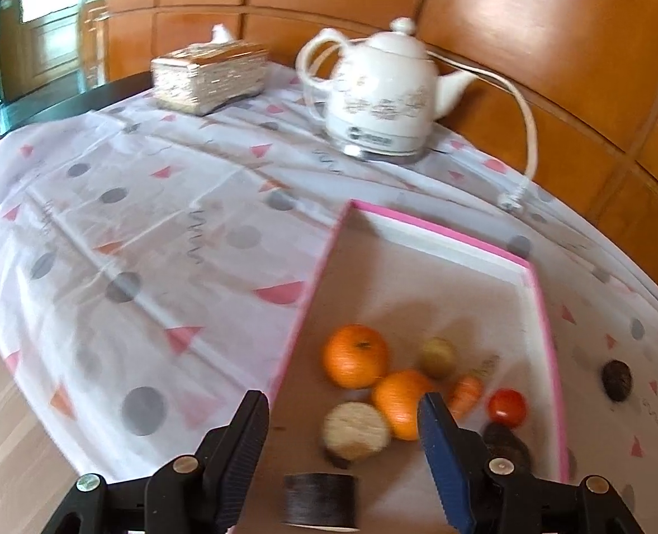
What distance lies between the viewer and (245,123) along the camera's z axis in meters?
0.449

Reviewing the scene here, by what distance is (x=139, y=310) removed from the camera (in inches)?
8.53

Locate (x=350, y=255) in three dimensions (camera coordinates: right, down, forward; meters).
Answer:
(0.018, -0.010, 0.287)

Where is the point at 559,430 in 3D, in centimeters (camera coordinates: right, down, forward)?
(15.4, 10.5, 17.1)

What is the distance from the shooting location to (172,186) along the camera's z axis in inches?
12.95

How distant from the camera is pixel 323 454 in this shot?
0.170 metres

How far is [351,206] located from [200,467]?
10.16 inches

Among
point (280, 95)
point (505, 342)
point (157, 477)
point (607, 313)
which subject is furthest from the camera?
point (280, 95)

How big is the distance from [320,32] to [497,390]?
2.080 feet

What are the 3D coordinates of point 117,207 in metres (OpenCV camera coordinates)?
(-0.211, -0.065, 0.294)

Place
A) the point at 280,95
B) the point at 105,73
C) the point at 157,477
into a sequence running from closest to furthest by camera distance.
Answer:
the point at 157,477
the point at 280,95
the point at 105,73

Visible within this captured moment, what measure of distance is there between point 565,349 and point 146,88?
80.0 cm

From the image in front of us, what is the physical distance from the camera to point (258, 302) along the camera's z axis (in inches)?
9.51

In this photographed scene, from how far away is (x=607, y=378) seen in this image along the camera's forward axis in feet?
0.797

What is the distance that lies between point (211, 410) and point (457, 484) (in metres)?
0.155

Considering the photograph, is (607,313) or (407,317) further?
(607,313)

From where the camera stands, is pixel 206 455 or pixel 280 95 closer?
pixel 206 455

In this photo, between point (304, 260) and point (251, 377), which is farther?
point (304, 260)

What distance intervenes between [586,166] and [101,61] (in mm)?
1554

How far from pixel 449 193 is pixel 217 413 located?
331 mm

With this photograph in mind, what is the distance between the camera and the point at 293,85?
1.924 feet

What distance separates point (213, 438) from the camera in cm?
8.0

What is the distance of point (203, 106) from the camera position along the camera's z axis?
1.529 ft
